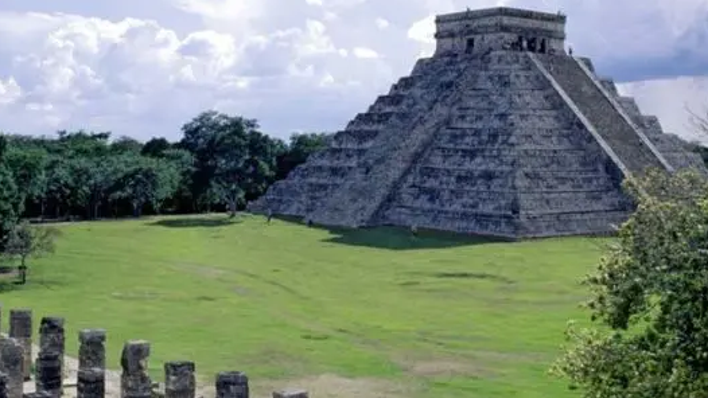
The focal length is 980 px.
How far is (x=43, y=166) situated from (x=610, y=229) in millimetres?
29990

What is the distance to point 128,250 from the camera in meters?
39.4

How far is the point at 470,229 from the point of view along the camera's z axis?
143ft

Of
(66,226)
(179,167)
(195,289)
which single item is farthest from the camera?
(179,167)

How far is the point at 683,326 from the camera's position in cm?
1269

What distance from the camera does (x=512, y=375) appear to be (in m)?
19.5

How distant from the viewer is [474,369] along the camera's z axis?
2004 cm

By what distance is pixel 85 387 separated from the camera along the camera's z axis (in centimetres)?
1545

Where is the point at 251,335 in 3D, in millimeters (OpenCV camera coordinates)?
(-2441, 3236, 23091)

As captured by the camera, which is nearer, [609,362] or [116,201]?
[609,362]

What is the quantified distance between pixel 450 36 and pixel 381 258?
25.0 meters

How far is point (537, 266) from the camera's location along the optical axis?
34.3 metres

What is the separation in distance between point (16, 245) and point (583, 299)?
17.9 m

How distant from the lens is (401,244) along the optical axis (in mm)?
41874

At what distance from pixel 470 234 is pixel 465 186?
150 inches

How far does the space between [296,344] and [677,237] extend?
10775mm

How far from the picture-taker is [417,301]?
2803 cm

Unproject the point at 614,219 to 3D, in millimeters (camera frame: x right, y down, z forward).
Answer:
(11959, 950, 45778)

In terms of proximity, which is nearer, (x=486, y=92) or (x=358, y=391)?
(x=358, y=391)

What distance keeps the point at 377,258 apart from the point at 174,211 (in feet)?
95.5

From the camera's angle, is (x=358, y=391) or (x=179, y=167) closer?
(x=358, y=391)

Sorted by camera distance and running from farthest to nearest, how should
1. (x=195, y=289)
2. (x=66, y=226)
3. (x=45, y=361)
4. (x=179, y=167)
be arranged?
(x=179, y=167)
(x=66, y=226)
(x=195, y=289)
(x=45, y=361)

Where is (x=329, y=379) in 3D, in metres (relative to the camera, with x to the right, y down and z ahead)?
(-0.49, 3.51, 19.02)
